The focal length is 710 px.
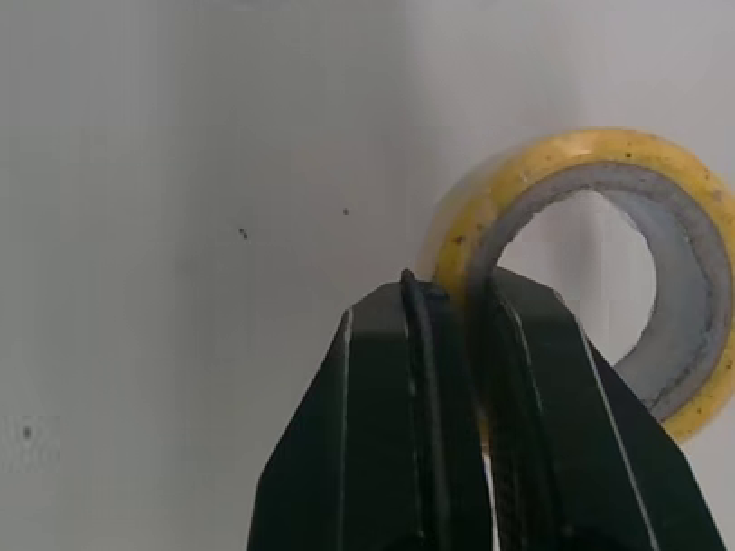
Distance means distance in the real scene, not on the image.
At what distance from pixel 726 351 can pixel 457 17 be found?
0.268 ft

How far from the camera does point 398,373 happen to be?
0.232 feet

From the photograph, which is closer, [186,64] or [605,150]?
[605,150]

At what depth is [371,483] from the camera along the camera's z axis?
6.2 centimetres

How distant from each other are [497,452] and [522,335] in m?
0.014

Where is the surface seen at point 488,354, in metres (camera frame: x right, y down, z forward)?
(0.014, 0.009, 0.085)

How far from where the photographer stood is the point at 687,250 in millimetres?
100

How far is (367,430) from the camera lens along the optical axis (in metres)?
0.066

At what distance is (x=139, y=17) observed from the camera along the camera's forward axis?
0.472ft

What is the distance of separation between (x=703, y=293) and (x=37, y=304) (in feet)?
0.416

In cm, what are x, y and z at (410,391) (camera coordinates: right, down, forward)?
(0.4, 1.1, 7.0)

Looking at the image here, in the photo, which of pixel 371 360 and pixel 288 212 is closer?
pixel 371 360

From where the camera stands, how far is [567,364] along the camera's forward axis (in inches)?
2.82

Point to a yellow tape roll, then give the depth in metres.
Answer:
(676, 255), 0.105 metres

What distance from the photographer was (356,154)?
143 mm

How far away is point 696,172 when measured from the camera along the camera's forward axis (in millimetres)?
93

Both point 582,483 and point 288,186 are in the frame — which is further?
point 288,186
